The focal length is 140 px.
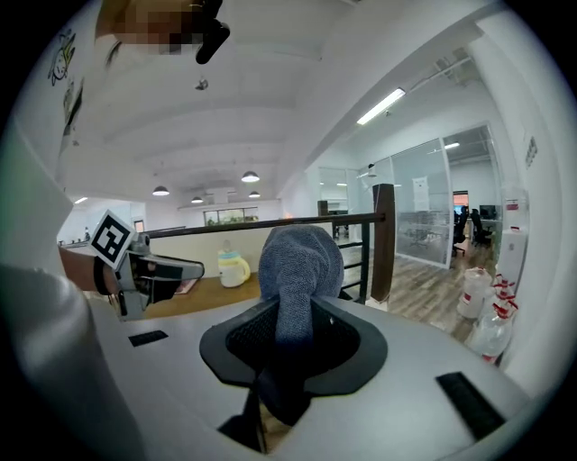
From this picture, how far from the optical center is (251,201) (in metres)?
5.669

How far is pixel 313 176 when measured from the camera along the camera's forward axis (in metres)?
3.414

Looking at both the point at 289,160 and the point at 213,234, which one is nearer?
the point at 213,234

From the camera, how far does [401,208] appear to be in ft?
8.548

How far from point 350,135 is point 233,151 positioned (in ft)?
11.769

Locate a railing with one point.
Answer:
[383,238]

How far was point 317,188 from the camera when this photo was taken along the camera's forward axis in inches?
136.24

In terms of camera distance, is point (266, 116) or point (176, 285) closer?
point (176, 285)

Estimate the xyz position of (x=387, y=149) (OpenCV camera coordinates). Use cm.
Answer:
(221.9, -194.3, 262.7)

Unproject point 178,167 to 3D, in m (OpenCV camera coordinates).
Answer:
(-4.106, -2.151, 3.633)

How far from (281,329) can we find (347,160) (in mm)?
4548

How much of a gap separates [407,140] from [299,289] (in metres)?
3.643

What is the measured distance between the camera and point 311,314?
9.2cm

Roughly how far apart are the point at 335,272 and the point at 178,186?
694.8 centimetres

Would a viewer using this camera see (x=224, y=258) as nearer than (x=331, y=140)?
Yes

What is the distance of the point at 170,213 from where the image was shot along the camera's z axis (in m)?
4.372

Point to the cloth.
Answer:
(298,271)

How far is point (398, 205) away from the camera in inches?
106.17

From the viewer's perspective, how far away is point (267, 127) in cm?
307.4
